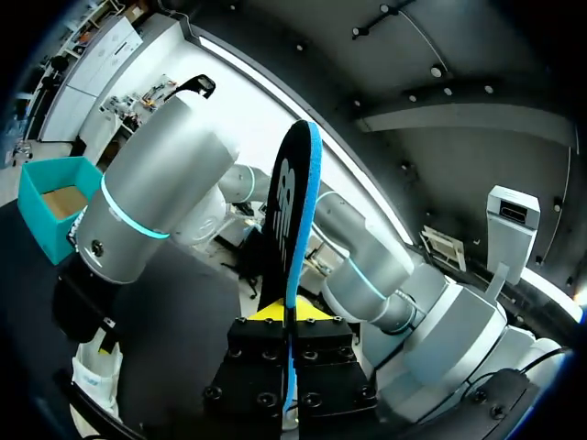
* **which nearer the surface at (426, 141) vs the surface at (351, 181):** the surface at (426, 141)
* **the surface at (323, 262) camera distance:** 3.86 m
* **range to the surface at (441, 203):** 2.93 m
* **measured distance the surface at (426, 141) to the surface at (391, 148):** 0.89 m
* **the surface at (161, 92) z distance from camera:** 2.05 m
* **range to the surface at (391, 148):** 3.07 m
